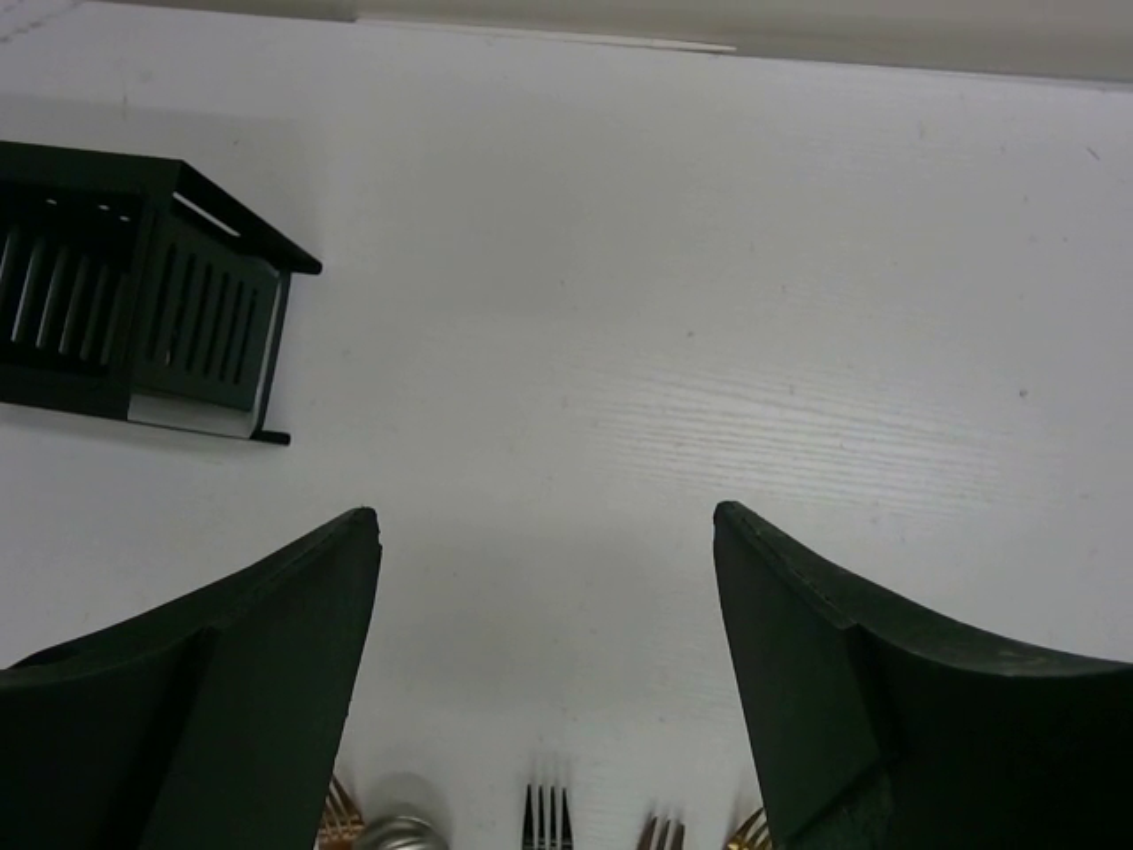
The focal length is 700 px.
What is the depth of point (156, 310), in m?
0.283
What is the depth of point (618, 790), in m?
0.360
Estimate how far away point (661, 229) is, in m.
0.387
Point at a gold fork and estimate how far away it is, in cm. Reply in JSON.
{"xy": [344, 824], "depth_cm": 36.4}
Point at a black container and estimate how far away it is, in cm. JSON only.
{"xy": [144, 282], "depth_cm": 27.1}
